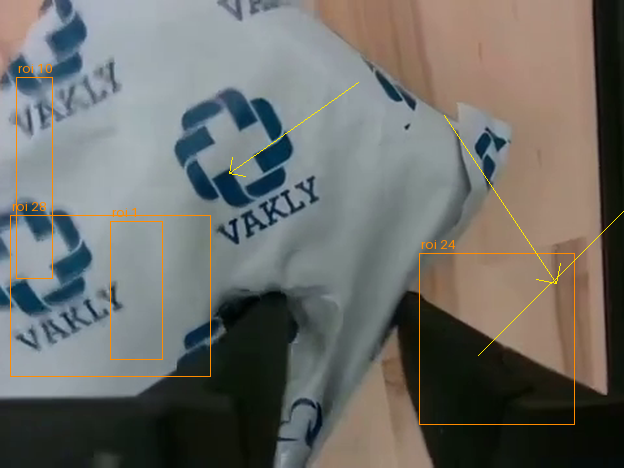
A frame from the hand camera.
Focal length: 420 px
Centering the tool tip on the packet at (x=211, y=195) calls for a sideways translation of 2.9 cm left.
